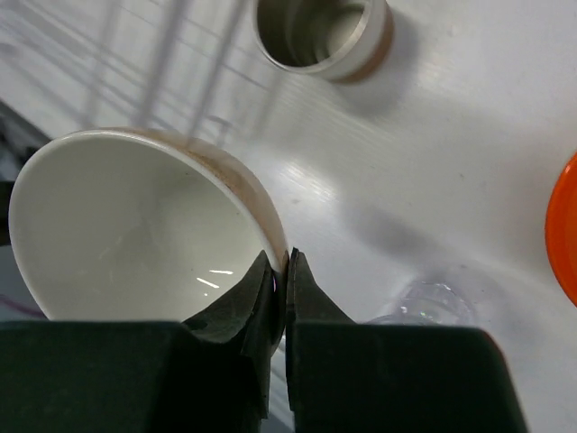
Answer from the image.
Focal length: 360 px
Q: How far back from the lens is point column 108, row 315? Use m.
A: 0.165 meters.
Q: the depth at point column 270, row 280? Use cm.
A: 11.0 centimeters.
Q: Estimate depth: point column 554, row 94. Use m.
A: 0.225 meters.
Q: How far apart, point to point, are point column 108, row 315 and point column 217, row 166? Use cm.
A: 10.0 centimeters.
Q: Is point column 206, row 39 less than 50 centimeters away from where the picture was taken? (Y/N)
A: Y.
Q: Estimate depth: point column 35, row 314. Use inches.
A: 22.1 inches.
